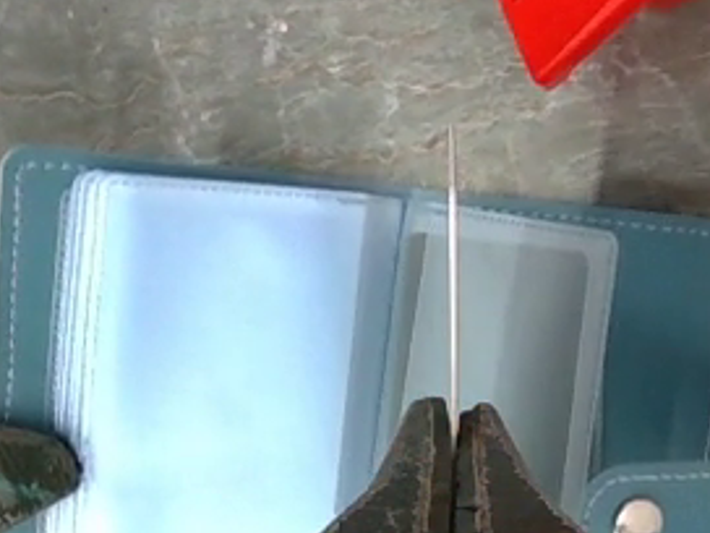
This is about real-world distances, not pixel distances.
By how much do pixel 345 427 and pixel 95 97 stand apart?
105mm

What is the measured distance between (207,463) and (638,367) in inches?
3.70

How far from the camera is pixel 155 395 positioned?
214mm

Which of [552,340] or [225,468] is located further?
[225,468]

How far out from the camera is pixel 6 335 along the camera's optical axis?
0.201m

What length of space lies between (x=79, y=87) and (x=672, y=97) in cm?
14.4

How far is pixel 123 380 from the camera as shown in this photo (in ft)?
0.694

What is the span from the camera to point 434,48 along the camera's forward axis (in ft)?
0.742

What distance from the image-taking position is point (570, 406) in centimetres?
18.5

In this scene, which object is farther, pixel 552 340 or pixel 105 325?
pixel 105 325

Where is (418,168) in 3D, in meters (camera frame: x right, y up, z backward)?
(0.015, 0.022, -0.228)

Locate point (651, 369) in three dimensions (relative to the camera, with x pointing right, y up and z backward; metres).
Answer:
(0.053, -0.019, -0.179)

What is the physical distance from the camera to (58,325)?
204mm

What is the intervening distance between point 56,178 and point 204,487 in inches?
2.79

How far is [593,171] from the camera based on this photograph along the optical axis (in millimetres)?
213

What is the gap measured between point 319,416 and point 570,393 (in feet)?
0.193

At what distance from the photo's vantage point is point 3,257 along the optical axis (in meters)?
0.198

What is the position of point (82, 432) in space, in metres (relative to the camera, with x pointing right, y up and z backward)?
(-0.054, -0.033, -0.211)

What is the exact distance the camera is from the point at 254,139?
24.3cm
